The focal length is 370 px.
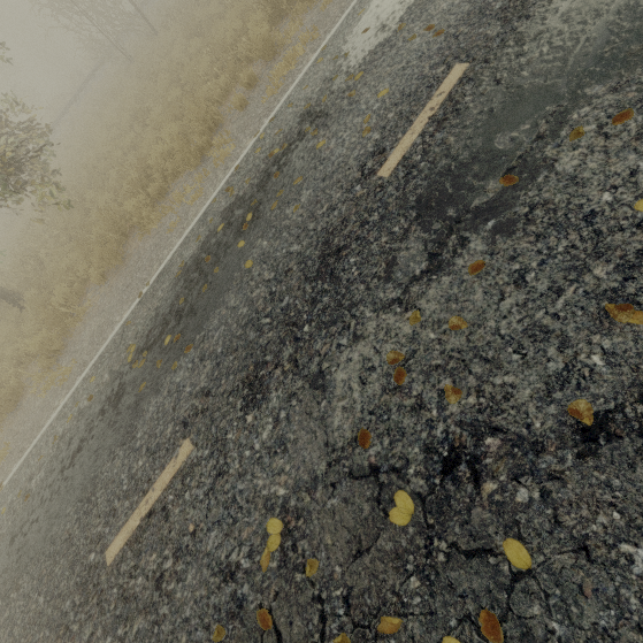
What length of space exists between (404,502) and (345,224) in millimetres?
2691

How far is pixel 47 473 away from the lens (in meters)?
5.58

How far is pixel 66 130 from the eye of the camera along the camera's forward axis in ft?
79.3

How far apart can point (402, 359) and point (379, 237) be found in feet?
4.32

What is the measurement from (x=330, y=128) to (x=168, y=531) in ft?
16.8

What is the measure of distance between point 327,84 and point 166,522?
6212mm

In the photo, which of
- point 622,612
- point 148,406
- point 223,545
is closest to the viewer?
point 622,612

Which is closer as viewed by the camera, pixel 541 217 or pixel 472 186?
pixel 541 217

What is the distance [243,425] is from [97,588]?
7.60 feet

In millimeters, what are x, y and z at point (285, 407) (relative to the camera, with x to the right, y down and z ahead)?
(-324, 784, 3363)

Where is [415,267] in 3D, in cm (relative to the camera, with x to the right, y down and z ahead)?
(82, -47, 318)

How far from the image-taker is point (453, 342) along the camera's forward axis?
2.72 metres

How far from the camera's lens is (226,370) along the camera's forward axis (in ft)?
13.3

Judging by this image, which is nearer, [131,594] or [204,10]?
[131,594]

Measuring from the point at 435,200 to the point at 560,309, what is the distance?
4.91ft

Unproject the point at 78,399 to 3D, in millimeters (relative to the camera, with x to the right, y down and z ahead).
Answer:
(-4022, 1294, 6124)

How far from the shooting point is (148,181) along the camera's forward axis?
9530 mm

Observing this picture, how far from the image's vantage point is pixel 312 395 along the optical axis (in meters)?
3.25

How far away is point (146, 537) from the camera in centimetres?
369

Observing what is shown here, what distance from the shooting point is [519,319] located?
2.53 meters

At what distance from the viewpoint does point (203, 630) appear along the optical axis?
2.91 metres

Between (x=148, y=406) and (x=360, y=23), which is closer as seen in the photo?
(x=148, y=406)

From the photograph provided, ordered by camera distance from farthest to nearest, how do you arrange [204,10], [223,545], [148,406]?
[204,10]
[148,406]
[223,545]
